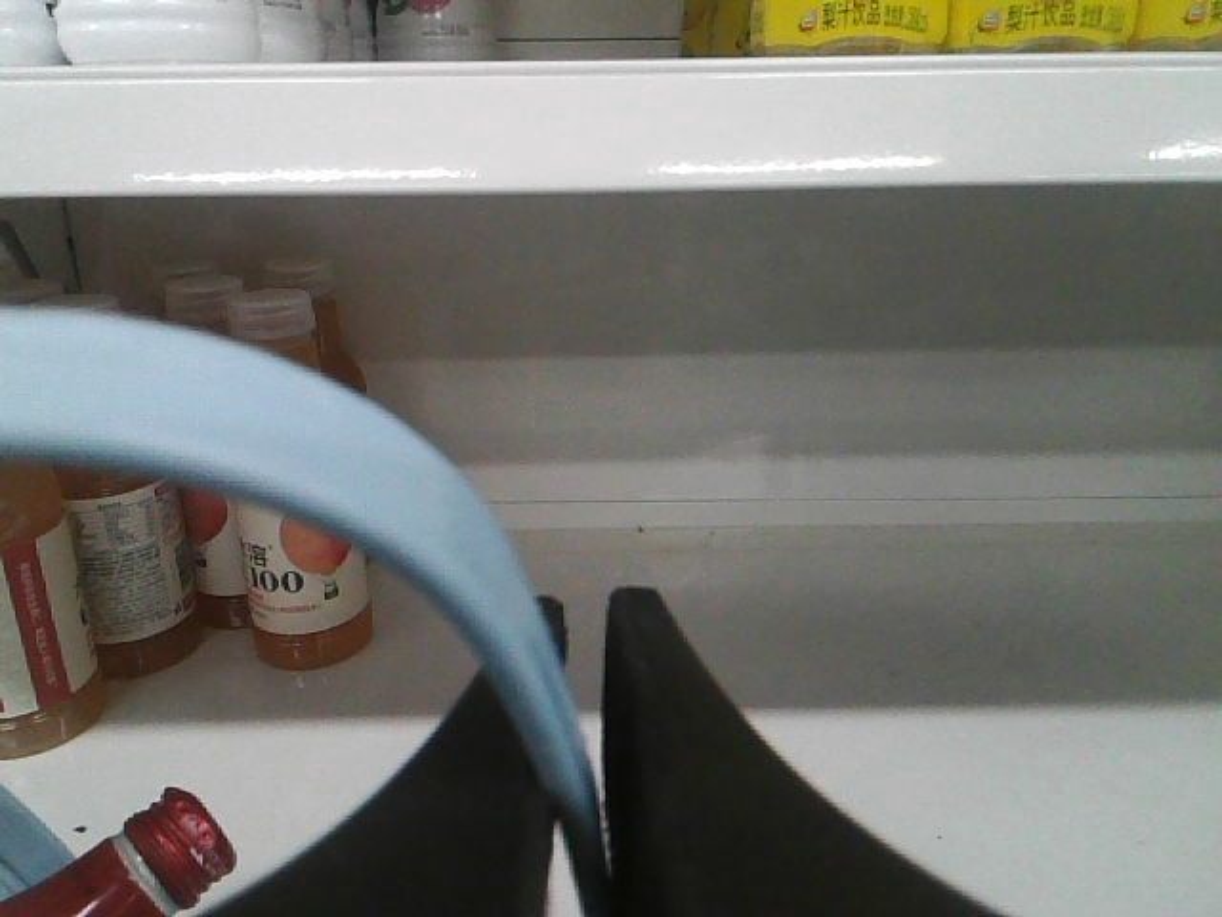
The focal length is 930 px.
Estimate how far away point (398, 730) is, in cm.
45.8
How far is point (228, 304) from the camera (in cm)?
48.4
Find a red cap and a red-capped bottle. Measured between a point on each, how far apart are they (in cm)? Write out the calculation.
Red cap: at (176, 835), depth ≈ 29.3 cm
Red-capped bottle: at (149, 870), depth ≈ 29.0 cm
Gap across the image ≈ 1.2 cm
Depth gap = 29.3 − 29.0 = 0.3 cm
Distance = √(gap across the image² + depth gap²) = √(1.2² + 0.3²) = 1.2 cm
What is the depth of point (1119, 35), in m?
0.265
